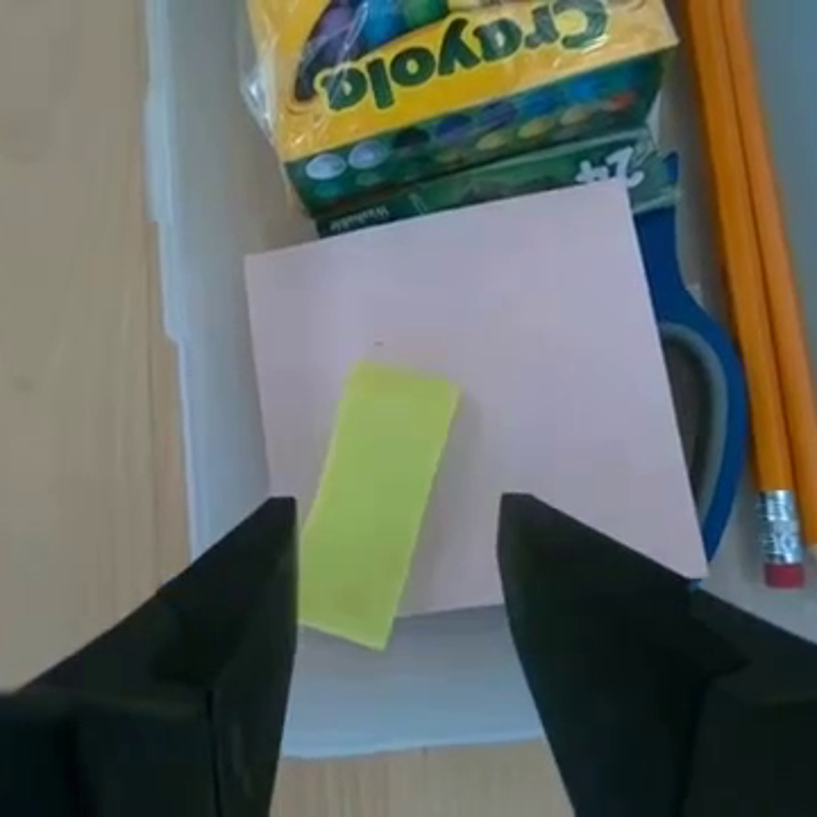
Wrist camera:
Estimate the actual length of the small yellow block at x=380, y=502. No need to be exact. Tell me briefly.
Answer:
I'd guess 2 inches.
